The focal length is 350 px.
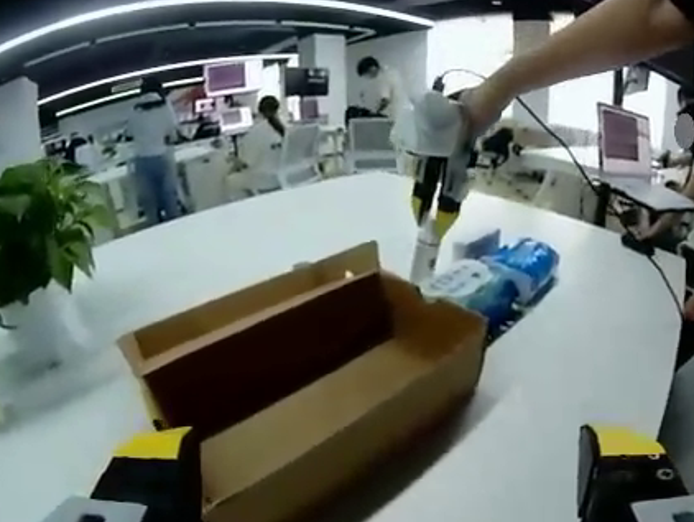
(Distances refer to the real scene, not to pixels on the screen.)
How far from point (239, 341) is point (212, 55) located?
22.994ft

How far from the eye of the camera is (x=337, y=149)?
436.5 cm

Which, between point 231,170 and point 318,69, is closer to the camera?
point 231,170

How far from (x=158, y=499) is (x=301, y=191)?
112.4cm

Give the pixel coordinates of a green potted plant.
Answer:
[0,254]

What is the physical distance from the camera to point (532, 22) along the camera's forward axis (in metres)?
3.912

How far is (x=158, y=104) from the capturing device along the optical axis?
2.174m

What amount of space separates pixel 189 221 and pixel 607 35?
103.5cm

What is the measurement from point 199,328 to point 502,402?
381mm

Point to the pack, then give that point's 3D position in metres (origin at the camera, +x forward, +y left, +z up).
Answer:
(513, 272), at (0.464, -0.241, -0.015)

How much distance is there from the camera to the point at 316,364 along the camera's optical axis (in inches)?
14.87

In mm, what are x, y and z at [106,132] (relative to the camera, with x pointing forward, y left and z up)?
(4839, 4372, 2328)

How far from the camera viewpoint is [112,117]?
480.2 centimetres

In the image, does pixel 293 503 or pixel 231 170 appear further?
pixel 231 170

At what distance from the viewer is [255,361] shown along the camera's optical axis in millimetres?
329

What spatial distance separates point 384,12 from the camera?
4.647 meters

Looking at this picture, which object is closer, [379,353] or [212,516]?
[212,516]

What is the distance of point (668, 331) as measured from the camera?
14.15 inches

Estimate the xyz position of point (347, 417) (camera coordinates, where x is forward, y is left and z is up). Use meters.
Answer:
(0.319, 0.002, -0.153)
